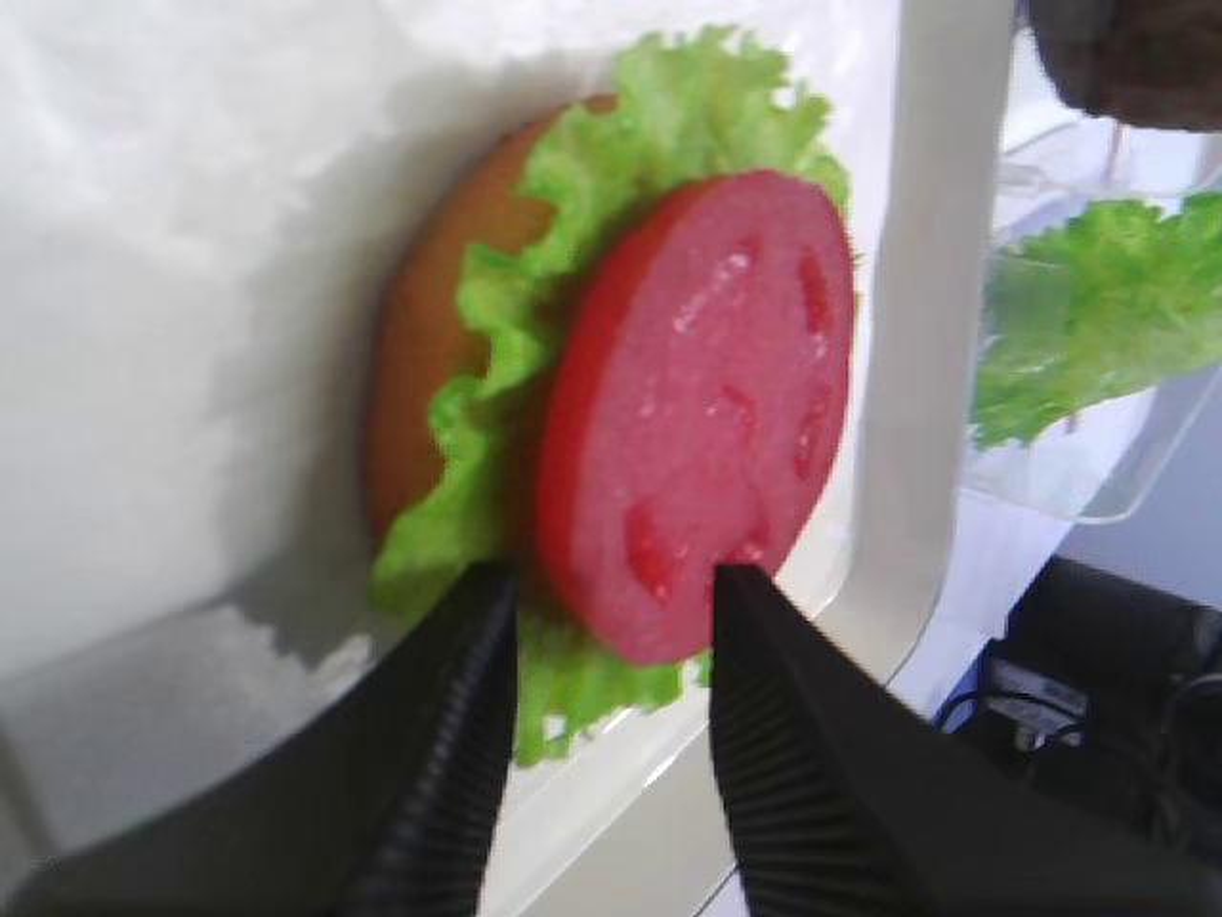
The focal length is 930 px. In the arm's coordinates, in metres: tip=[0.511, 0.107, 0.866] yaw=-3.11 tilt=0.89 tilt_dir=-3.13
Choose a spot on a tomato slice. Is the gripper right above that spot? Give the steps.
Tomato slice: pixel (697, 411)
Where the gripper would land: (576, 609)
Gap right in the picture ≈ 0.027 m
Gap up in the picture ≈ 0.020 m
Picture right, in the arm's axes = (cos(yaw), sin(yaw)) = (cos(-3.11), sin(-3.11)) = (-1.000, -0.032)
Picture up, in the arm's axes = (-sin(yaw), cos(yaw)) = (0.032, -1.000)
Move = gap right × picture right + gap up × picture up = 0.027 × (-1.000, -0.032) + 0.020 × (0.032, -1.000) = (-0.026, -0.021) m
Target = tip + move = (0.511, 0.107) + (-0.026, -0.021) = (0.485, 0.086) m
Length of the move = √((-0.026)² + (-0.021)²) = 0.033 m
Lined up (within 0.02 m)? 0.033 ≥ 0.02, so no
